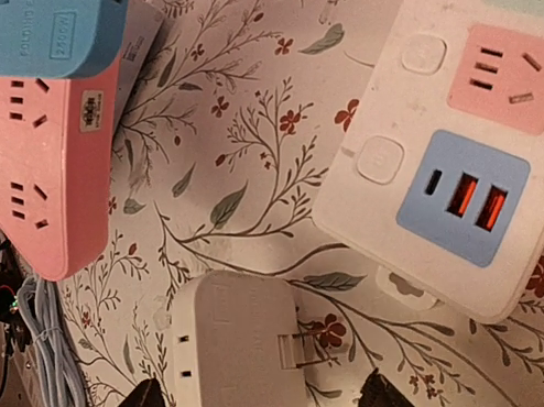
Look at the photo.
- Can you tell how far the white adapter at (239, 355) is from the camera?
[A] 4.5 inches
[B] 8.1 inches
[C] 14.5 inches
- [A]
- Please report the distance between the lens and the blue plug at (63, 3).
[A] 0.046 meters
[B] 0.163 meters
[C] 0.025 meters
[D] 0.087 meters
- [D]
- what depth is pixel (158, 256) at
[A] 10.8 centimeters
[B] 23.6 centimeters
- [B]
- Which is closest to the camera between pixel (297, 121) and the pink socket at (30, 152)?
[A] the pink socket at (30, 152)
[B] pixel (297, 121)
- [A]
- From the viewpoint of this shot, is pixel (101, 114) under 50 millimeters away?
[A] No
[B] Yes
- [A]
